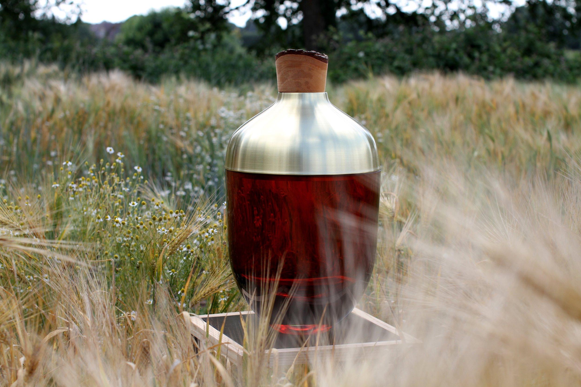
Query: Any idea how wide the glass vessel at (x=302, y=203) is, in m? Digits only.
Result: 0.26
Query: Does the wooden stopper at (x=301, y=71) fit in 0.14 m of space side to side? Write 1 for yes and 0 for no.
Result: 1
Query: Need depth of the brushed metal shoulder at (x=302, y=140) from the camera. I need it in m. Digits only.
Result: 1.40
